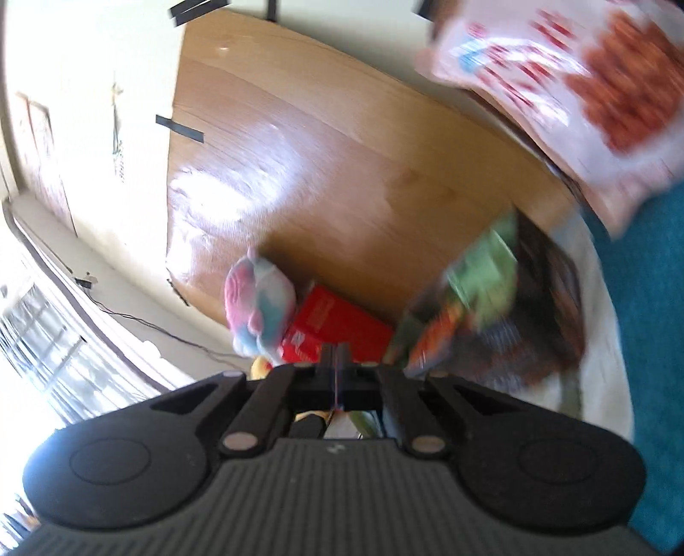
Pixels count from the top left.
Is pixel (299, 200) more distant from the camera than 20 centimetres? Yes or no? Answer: yes
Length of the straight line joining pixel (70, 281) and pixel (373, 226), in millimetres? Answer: Best guess: 1089 millimetres.
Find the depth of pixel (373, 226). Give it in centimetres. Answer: Depth: 41.9 centimetres.
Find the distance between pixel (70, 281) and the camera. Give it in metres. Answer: It's 0.847 metres away.
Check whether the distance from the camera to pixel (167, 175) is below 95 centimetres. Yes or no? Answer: yes
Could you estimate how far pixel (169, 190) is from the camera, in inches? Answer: I'd estimate 21.3 inches.
